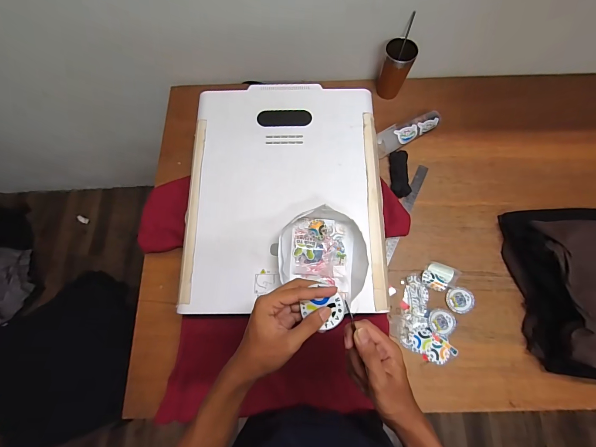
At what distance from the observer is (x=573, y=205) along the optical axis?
780 mm

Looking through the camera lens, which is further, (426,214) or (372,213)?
(426,214)

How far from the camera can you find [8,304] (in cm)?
150.1

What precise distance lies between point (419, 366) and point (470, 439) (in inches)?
38.22

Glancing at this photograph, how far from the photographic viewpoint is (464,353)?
0.683 meters

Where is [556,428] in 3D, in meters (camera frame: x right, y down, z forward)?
(1.124, 0.893, 1.299)

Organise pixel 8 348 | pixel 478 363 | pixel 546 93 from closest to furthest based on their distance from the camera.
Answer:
1. pixel 478 363
2. pixel 546 93
3. pixel 8 348

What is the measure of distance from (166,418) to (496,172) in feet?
3.324

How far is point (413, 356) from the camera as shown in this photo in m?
0.680

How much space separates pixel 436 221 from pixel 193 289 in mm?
606

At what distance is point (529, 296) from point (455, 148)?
1.356 ft

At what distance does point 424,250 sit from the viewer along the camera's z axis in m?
0.750

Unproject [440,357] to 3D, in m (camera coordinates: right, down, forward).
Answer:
(0.323, 0.304, 0.678)

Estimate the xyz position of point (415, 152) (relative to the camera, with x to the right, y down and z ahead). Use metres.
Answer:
(0.330, -0.200, 0.839)

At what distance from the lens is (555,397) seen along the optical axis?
647mm

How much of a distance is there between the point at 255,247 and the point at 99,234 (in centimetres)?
145.9

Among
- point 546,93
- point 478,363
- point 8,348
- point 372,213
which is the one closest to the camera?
point 372,213

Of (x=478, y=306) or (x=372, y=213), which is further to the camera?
(x=478, y=306)

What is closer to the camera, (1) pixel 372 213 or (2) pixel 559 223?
(1) pixel 372 213

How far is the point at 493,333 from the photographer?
68.9cm

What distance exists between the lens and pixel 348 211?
609mm

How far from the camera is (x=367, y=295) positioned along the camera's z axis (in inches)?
22.00

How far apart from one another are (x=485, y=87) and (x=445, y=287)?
2.115 ft
